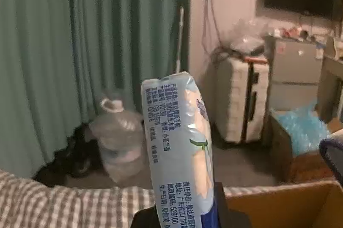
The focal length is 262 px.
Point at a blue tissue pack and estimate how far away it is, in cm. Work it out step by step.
Position in the image: (183, 170)
Edges: (153, 187), (214, 179)
Size in pixels = √((214 - 153)² + (187 - 179)²) = 62 px
Real size ≈ 1.9 cm
Distance = focal length × real size / size in pixels = 262 × 1.9 / 62 = 8.0 cm
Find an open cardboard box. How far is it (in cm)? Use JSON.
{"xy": [297, 212], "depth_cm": 30.9}
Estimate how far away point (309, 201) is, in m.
0.301
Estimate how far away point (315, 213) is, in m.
0.317
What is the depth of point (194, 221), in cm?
7.2
